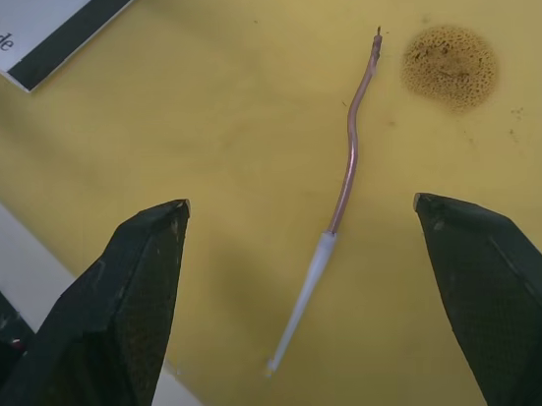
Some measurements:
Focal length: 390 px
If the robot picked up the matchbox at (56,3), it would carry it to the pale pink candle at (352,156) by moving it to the right in the frame.
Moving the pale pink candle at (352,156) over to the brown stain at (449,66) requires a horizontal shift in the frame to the right.
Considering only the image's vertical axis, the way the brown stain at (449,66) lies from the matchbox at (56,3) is down.
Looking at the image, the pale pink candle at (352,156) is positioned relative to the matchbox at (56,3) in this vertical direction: down.
